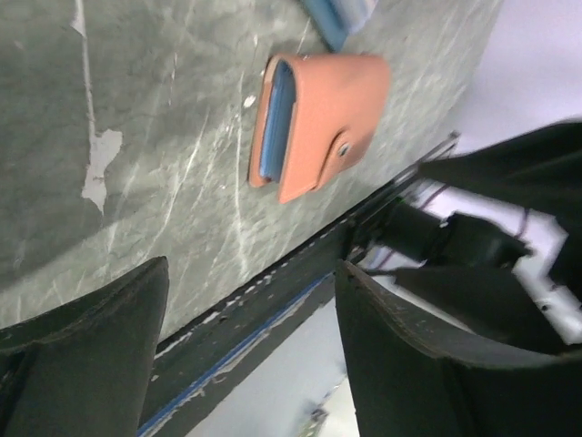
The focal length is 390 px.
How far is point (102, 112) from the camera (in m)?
0.137
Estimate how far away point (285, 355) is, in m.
0.431
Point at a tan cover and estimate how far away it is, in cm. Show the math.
Location: (343, 81)
Edge pixels: (306, 191), (331, 55)
Size in the image = sqrt((331 - 306)**2 + (191 - 55)**2) = 138 px
Real size ~ 7.8 cm
Depth = focal length * real size / size in the image = 390 * 7.8 / 138 = 22.0 cm
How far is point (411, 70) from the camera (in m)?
0.356
